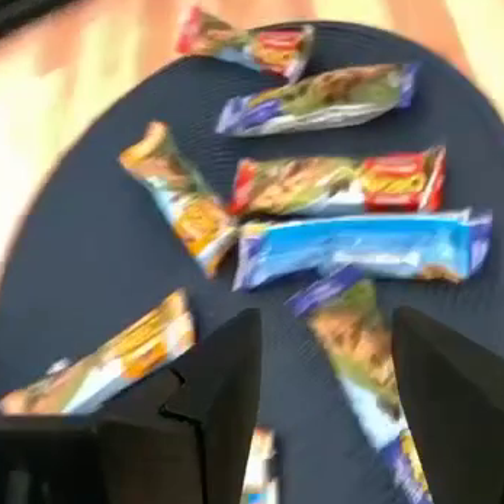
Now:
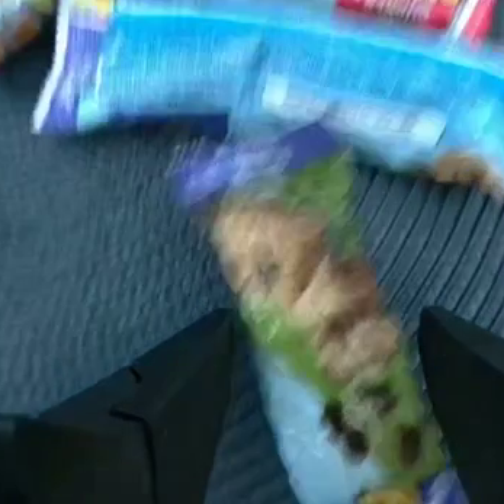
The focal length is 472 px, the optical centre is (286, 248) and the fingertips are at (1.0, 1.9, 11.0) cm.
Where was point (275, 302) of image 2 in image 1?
[345, 351]
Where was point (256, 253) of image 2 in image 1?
[332, 330]
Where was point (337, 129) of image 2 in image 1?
[367, 264]
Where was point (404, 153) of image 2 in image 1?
[405, 269]
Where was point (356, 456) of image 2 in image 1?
[396, 418]
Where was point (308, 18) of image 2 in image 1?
[350, 216]
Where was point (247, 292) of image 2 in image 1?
[331, 348]
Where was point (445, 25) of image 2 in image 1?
[417, 204]
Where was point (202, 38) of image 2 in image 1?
[303, 235]
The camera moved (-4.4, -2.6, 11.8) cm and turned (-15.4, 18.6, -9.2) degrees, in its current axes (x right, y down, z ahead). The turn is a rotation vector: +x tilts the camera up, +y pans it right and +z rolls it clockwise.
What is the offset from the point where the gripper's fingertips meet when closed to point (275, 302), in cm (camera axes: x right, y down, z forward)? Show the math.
In image 1: (345, 351)
Lens distortion: small
Without the rotation = (345, 351) rotated by (15.4, -18.6, 9.2) degrees = (183, 218)
Disparity in x = 183 - 275 = -92 px
Pixels from centre = 183 - 286 = -103 px
Depth = (focal length * move right - pixels from centre * move ahead) / disparity = (472 * (-4.4) - (-103) * 11.8) / (-92) = (-2076.8 - (-1215.4)) / (-92) = -861.4 / (-92) = 9.4 cm
Right of the camera = (x - centre x) * depth / focal length = (275 - 286) * 9.4 / 472 = -0.2 cm
Down from the camera = (y - centre y) * depth / focal length = (302 - 248) * 9.4 / 472 = 1.1 cm
From the fingertips = (right, down, depth) - fingertips = (-0.2, 1.1, 9.4) - (1.0, 1.9, 11.0) = (-1.2, -0.8, -1.6) cm
Would closing now pinch that exact spot? maybe
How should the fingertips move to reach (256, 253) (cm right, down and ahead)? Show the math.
In image 1: (332, 330)
Lens distortion: small
Without the rotation = (332, 330) rotated by (15.4, -18.6, 9.2) degrees = (173, 196)
Disparity in x = 173 - 256 = -83 px
Pixels from centre = 173 - 286 = -113 px
Depth = (focal length * move right - pixels from centre * move ahead) / disparity = (472 * (-4.4) - (-113) * 11.8) / (-83) = (-2076.8 - (-1333.4)) / (-83) = -743.4 / (-83) = 9.0 cm
Right of the camera = (x - centre x) * depth / focal length = (256 - 286) * 9.0 / 472 = -0.6 cm
Down from the camera = (y - centre y) * depth / focal length = (253 - 248) * 9.0 / 472 = 0.1 cm
From the fingertips = (right, down, depth) - fingertips = (-0.6, 0.1, 9.0) - (1.0, 1.9, 11.0) = (-1.6, -1.8, -2.0) cm
Would closing now pinch that exact spot? no
